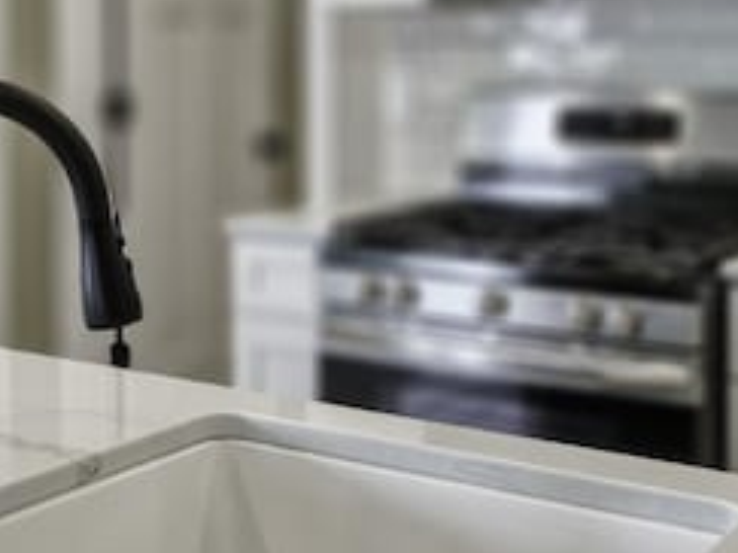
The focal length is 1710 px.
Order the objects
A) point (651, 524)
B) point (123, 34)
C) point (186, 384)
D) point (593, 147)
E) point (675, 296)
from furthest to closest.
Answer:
point (123, 34) > point (593, 147) > point (675, 296) > point (186, 384) > point (651, 524)

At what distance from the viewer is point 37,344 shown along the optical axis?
4.80 meters

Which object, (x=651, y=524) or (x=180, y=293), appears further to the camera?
(x=180, y=293)

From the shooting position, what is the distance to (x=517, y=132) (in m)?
3.90

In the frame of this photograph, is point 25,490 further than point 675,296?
No

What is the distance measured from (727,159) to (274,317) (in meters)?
1.00

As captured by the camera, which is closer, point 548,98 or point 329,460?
point 329,460

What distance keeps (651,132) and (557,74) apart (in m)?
0.30

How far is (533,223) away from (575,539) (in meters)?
2.14

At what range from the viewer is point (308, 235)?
3.54 metres

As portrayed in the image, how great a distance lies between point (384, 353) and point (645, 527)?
195 centimetres

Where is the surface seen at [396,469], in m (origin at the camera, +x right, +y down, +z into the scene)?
(0.03, 0.18, 1.61)

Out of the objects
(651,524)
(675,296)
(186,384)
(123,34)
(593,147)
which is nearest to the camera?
(651,524)

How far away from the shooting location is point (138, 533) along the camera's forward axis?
158 centimetres

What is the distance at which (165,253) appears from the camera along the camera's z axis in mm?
5221

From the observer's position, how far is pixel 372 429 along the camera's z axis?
1.67m

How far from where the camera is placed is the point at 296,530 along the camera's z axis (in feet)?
5.47

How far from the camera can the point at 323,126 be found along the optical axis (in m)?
4.22

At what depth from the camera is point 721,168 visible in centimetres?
364

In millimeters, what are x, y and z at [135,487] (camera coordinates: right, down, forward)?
(-219, 198, 1581)

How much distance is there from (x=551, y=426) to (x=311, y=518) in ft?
5.30

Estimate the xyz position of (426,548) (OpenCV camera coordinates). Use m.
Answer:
(0.05, 0.25, 1.58)

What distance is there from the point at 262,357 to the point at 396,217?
1.36 ft
